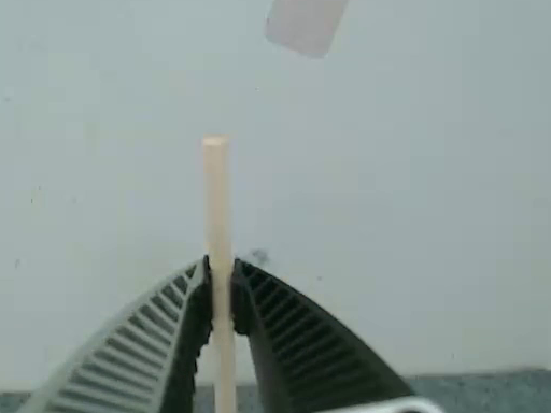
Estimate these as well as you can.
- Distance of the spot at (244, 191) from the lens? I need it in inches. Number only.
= 16.1
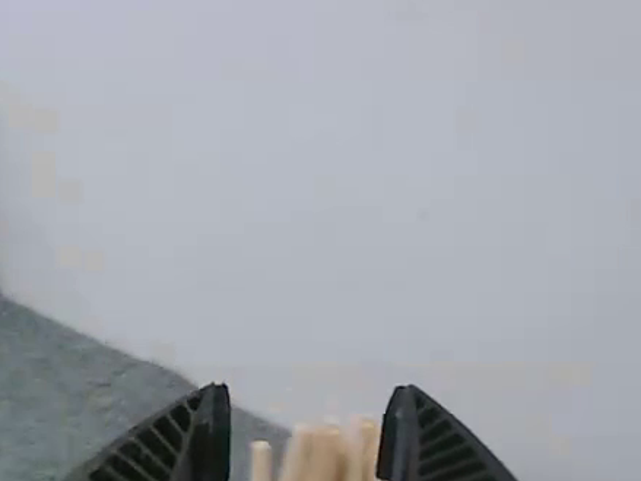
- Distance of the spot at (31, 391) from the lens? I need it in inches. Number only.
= 16.8
